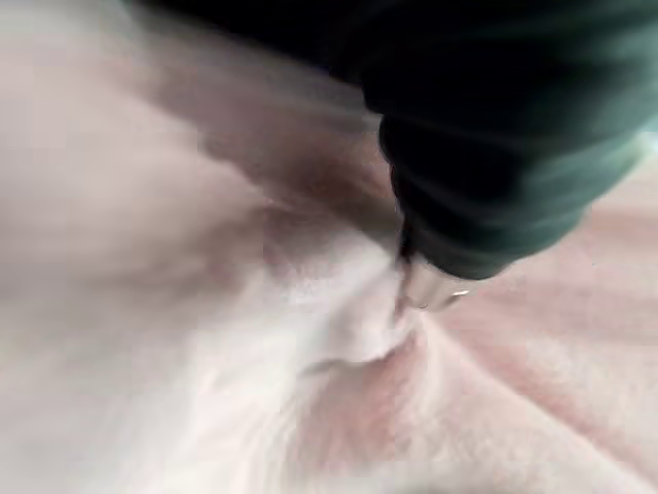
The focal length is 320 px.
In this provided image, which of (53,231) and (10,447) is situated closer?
(10,447)

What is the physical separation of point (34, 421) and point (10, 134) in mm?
104

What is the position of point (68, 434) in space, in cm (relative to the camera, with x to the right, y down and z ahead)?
(-8.6, 5.4, 10.3)

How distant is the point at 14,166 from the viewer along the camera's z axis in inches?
5.11

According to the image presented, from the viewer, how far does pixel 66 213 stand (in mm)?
132

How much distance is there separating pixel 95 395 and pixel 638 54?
0.504 feet

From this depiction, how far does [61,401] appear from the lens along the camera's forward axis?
4.02 inches

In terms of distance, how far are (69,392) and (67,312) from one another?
30 millimetres

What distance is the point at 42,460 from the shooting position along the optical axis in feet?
0.34

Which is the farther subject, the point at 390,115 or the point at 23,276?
the point at 23,276

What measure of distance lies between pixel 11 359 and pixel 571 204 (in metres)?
0.15

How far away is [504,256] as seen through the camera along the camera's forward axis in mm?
86

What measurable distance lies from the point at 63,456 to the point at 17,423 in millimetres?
21

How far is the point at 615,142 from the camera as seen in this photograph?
5.0cm

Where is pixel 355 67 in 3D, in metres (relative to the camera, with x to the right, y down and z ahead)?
(0.004, -0.040, 0.066)

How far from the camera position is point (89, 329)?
116 millimetres

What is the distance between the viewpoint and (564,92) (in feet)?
0.14

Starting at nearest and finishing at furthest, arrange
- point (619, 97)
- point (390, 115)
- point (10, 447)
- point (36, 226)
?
point (619, 97), point (390, 115), point (10, 447), point (36, 226)

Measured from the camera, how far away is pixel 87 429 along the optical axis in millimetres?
104

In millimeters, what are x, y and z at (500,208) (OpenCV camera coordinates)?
(30, -11, 60)

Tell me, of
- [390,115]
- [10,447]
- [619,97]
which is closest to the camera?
[619,97]

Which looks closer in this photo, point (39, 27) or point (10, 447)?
point (10, 447)

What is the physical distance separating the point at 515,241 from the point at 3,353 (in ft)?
0.48
